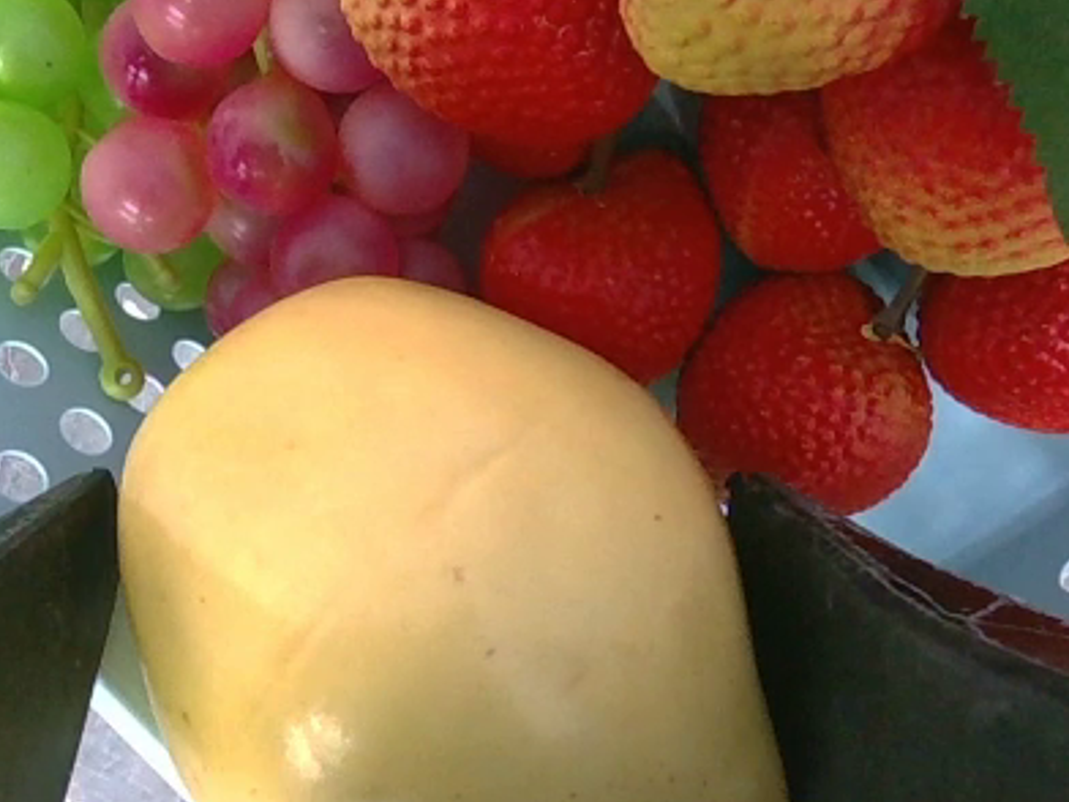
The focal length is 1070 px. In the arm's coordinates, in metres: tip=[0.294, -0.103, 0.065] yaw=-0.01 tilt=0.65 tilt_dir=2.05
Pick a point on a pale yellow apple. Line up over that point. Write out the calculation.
Pale yellow apple: at (432, 530)
Where the gripper would land: (417, 486)
Offset right in the picture ≈ 0.016 m
Offset up in the picture ≈ 0.015 m (as if seen from straight overhead; perspective puts the point's pixel below the landing spot)
Picture right, in the arm's axes = (cos(yaw), sin(yaw)) = (cos(-0.01), sin(-0.01)) = (1.000, -0.010)
Picture up, in the arm's axes = (-sin(yaw), cos(yaw)) = (0.010, 1.000)
Move = offset right * picture right + offset up * picture up = 0.016 * (1.000, -0.010) + 0.015 * (0.010, 1.000) = (0.016, 0.015) m
Target = tip + move = (0.294, -0.103) + (0.016, 0.015) = (0.310, -0.088) m
Distance to move = sqrt(0.016^2 + 0.015^2) = 0.022 m
Lined up already (within 0.02 m)? 0.022 >= 0.02, so no
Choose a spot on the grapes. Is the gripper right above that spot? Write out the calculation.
Grapes: at (104, 6)
Where the gripper would land: (417, 486)
Offset right in the picture ≈ -0.052 m
Offset up in the picture ≈ 0.063 m
Picture right, in the arm's axes = (cos(yaw), sin(yaw)) = (cos(-0.01), sin(-0.01)) = (1.000, -0.010)
Picture up, in the arm's axes = (-sin(yaw), cos(yaw)) = (0.010, 1.000)
Move = offset right * picture right + offset up * picture up = -0.052 * (1.000, -0.010) + 0.063 * (0.010, 1.000) = (-0.051, 0.064) m
Target = tip + move = (0.294, -0.103) + (-0.051, 0.064) = (0.243, -0.039) m
Distance to move = sqrt((-0.051)^2 + 0.064^2) = 0.082 m
Lined up (within 0.02 m)? 0.082 >= 0.02, so no
